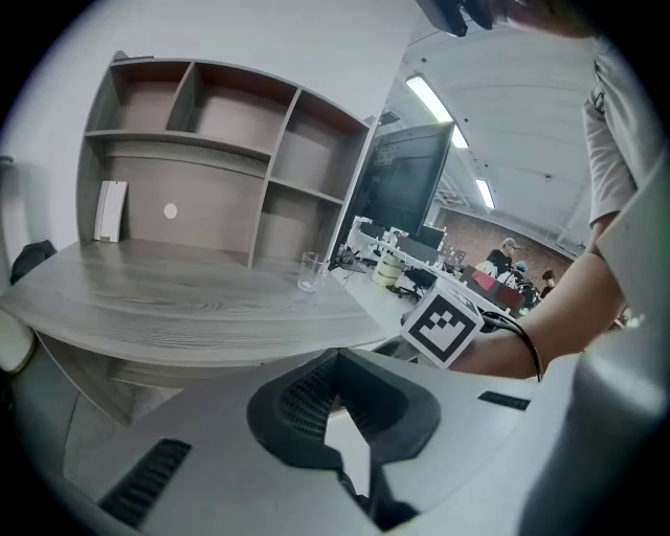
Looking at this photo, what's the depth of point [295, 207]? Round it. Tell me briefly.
Somewhere near 56 cm.
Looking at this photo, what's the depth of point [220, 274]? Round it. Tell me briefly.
Somewhere near 37 cm.
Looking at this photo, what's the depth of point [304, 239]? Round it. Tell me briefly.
Somewhere near 64 cm.
